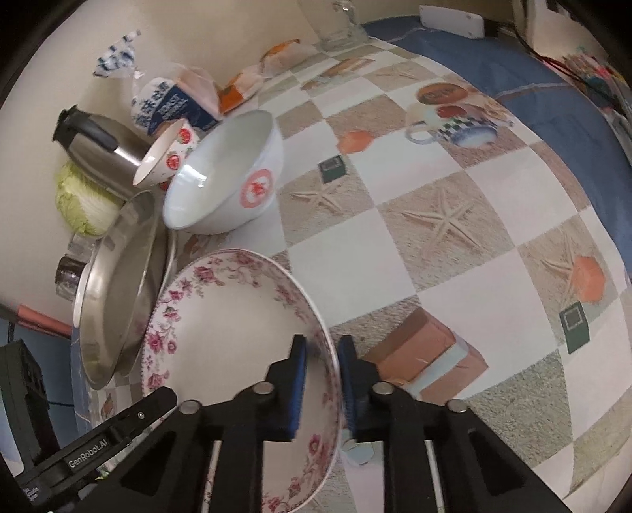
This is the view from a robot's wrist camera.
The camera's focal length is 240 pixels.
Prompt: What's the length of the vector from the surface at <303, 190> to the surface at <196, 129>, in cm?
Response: Roughly 30 centimetres.

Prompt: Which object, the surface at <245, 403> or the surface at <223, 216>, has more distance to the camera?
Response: The surface at <223, 216>.

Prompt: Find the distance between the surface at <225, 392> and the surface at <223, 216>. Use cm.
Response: Roughly 12 centimetres.

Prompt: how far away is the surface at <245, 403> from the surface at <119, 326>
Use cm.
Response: Roughly 25 centimetres.

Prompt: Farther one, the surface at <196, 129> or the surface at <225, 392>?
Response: The surface at <196, 129>.

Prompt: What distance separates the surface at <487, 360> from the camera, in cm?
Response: Roughly 10 centimetres.

